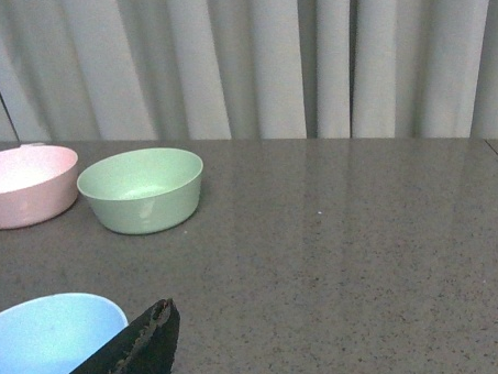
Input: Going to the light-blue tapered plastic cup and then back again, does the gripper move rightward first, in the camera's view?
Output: no
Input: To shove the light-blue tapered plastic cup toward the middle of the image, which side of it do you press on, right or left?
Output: left
